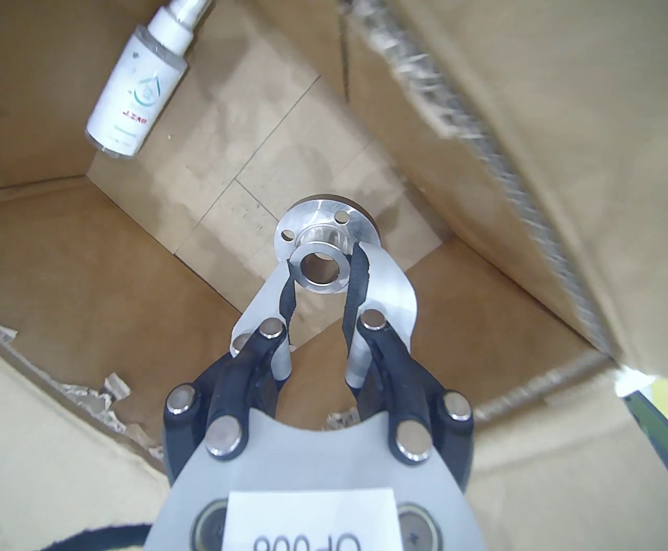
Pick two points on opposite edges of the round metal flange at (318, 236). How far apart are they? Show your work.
True size ≈ 3.9 cm
Opposite edges: (286, 212), (348, 259)
Size in the image = √((348 - 286)² + (259 - 212)²) = 78 px
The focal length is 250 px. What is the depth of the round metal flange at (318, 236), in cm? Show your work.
Depth = focal length · true size / size in the image = 250 · 3.9 / 78 = 12.5 cm
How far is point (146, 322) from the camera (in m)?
0.206
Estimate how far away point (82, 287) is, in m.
0.184
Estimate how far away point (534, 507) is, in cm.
8.3
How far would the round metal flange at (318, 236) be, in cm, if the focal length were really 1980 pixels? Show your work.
Depth = focal length · true size / size in the image = 1980 · 3.9 / 78 = 99.0 cm
